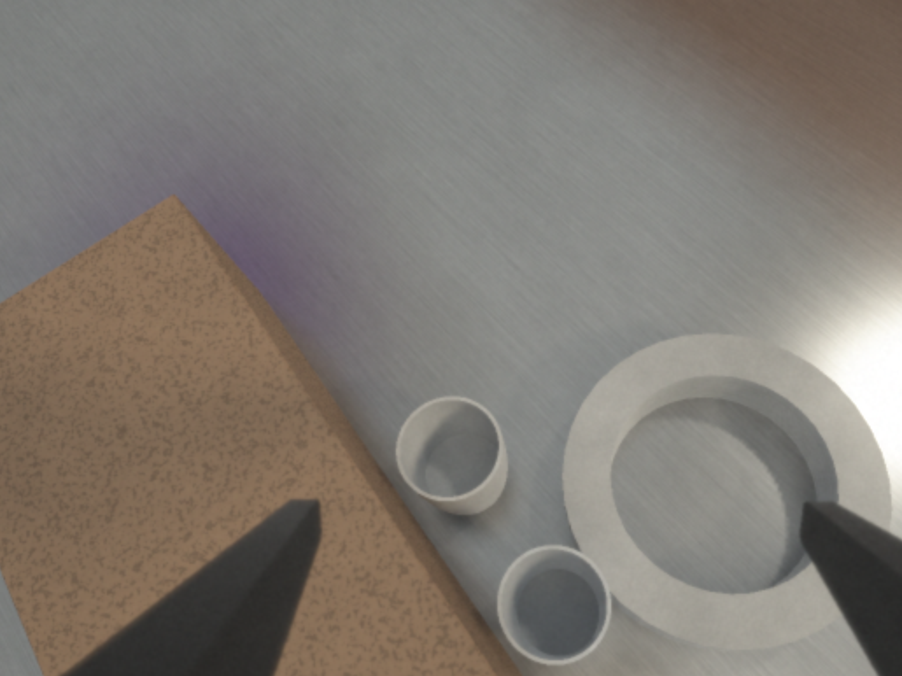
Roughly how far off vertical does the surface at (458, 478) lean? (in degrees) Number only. 90
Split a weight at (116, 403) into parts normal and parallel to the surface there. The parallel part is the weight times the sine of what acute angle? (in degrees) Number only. 0
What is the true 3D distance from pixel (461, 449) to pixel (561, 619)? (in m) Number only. 0.074
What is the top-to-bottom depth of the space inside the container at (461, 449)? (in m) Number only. 0.036
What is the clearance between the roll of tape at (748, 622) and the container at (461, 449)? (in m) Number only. 0.020
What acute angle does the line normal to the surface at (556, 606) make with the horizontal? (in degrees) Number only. 90
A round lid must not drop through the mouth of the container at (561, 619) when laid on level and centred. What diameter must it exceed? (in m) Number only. 0.031
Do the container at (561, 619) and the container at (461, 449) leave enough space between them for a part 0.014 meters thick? Yes
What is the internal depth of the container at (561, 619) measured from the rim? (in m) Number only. 0.041
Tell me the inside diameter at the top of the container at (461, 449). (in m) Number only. 0.034
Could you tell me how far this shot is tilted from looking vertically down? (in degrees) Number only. 26
